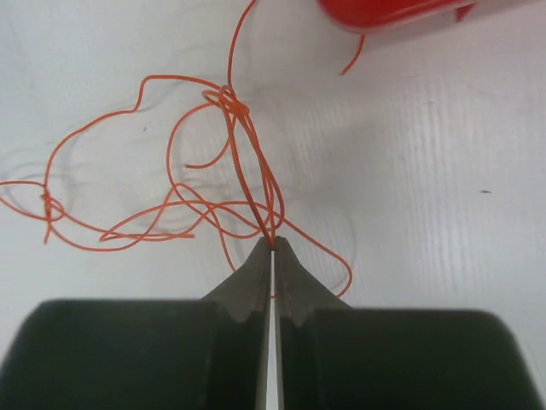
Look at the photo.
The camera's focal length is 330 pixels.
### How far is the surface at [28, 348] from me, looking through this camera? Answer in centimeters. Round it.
It's about 3 centimeters away.

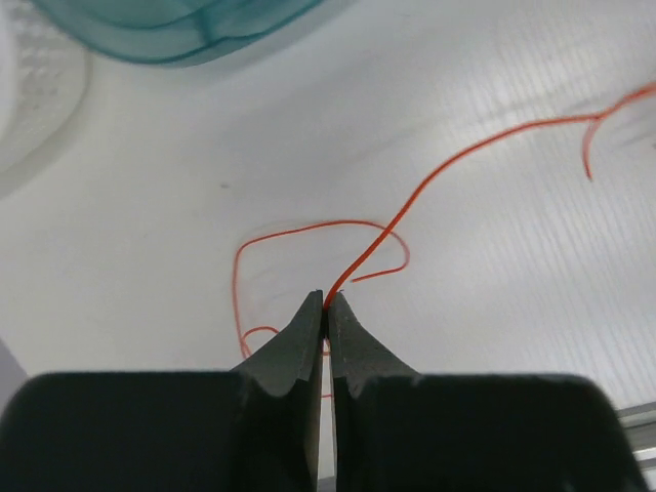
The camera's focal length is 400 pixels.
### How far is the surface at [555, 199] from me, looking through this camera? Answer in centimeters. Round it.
It's about 24 centimeters away.

